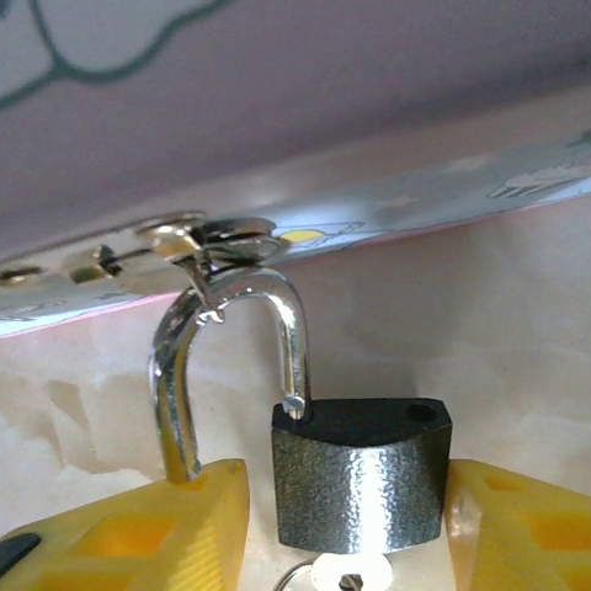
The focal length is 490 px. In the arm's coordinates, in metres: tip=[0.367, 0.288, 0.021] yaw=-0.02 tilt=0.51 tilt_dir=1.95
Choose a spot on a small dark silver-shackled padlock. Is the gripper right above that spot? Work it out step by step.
Small dark silver-shackled padlock: at (362, 473)
Where the gripper would land: (346, 483)
Offset right in the picture ≈ 0.005 m
Offset up in the picture ≈ 0.006 m
Picture right, in the arm's axes = (cos(yaw), sin(yaw)) = (cos(-0.02), sin(-0.02)) = (1.000, -0.020)
Picture up, in the arm's axes = (-sin(yaw), cos(yaw)) = (0.020, 1.000)
Move = offset right × picture right + offset up × picture up = 0.005 × (1.000, -0.020) + 0.006 × (0.020, 1.000) = (0.005, 0.006) m
New position = tip + move = (0.367, 0.288) + (0.005, 0.006) = (0.372, 0.294) m
Distance to move = √(0.005² + 0.006²) = 0.008 m
Lined up (within 0.02 m)? 0.008 < 0.02, so yes
